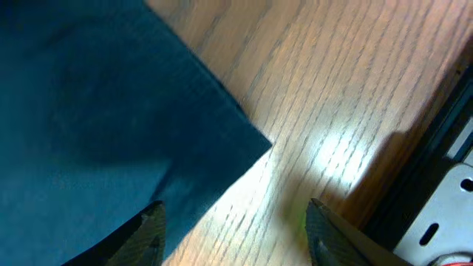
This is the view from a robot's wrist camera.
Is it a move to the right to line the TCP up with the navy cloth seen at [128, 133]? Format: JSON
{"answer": false}
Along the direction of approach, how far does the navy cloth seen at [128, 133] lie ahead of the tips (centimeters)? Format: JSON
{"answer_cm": 5.3}
